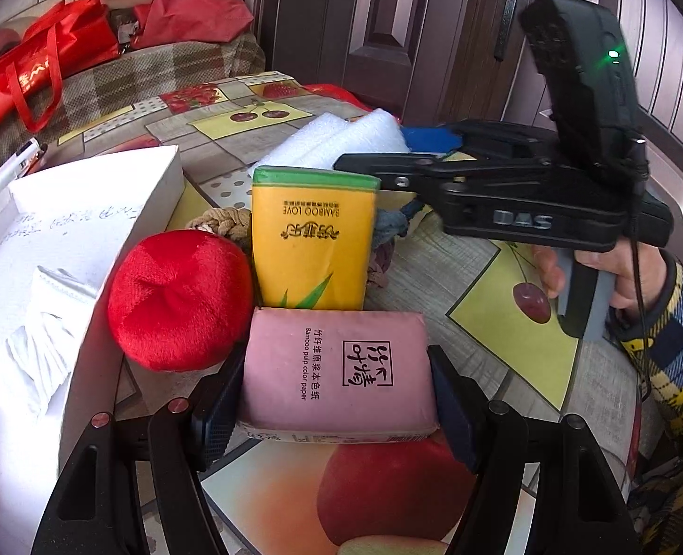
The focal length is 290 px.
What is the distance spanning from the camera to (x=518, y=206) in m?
0.085

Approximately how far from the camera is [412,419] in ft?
0.285

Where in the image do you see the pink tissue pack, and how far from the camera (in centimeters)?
[338,371], 9.5 centimeters

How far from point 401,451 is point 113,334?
5.22 inches

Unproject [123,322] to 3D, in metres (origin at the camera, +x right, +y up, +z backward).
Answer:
(-0.084, -0.017, -0.088)

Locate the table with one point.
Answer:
(505, 272)

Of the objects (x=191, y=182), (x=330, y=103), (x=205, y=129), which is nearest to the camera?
(x=191, y=182)

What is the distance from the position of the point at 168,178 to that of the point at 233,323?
0.467ft

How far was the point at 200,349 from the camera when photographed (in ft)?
0.314

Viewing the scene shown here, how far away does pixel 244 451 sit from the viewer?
0.327 ft

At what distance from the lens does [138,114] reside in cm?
33.7

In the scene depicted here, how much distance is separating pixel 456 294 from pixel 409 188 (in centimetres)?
9.0

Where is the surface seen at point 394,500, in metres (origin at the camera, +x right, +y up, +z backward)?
(0.023, -0.093, -0.094)

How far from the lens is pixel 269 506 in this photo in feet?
0.282

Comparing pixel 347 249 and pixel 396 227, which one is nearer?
pixel 347 249

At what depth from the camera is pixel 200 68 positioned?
0.489m

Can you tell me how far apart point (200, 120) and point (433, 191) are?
37.9cm

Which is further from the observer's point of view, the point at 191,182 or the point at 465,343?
the point at 191,182

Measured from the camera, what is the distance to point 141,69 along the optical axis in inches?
15.82
